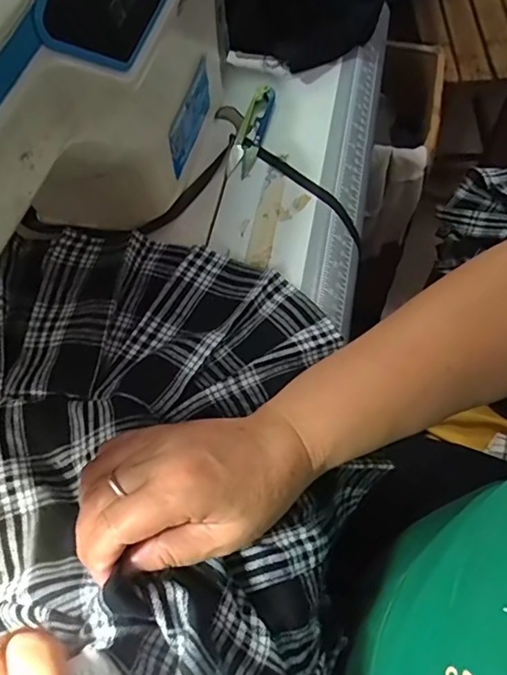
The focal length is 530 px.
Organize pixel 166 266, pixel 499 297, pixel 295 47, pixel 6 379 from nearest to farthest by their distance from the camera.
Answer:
pixel 499 297, pixel 6 379, pixel 166 266, pixel 295 47

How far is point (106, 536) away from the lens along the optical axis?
0.24 meters

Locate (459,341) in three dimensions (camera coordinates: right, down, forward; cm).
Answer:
(12.5, 0.2, 31.8)

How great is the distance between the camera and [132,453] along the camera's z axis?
0.894ft

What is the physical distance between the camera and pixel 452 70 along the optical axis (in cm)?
95.2

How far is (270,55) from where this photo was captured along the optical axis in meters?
0.50

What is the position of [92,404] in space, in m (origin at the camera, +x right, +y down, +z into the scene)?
(-0.104, 0.043, 0.340)

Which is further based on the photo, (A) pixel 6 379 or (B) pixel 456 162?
(B) pixel 456 162

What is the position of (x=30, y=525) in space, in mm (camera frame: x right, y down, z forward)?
(-133, 113, 315)

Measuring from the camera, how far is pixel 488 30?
1.04 metres

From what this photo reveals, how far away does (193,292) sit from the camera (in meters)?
0.39

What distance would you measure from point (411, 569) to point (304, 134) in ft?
1.15

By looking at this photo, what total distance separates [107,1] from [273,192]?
0.20 meters

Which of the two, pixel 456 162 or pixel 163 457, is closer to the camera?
pixel 163 457

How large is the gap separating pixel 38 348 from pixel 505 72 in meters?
0.99

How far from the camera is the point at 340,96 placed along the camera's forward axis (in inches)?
18.76

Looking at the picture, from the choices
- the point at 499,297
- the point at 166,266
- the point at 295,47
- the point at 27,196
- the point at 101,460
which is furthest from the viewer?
the point at 295,47

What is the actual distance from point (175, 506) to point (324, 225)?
257 millimetres

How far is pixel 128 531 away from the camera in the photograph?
0.24 metres

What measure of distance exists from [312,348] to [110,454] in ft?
0.50

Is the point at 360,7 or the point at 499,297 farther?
the point at 360,7

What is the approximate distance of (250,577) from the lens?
0.985ft

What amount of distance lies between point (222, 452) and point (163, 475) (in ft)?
0.11
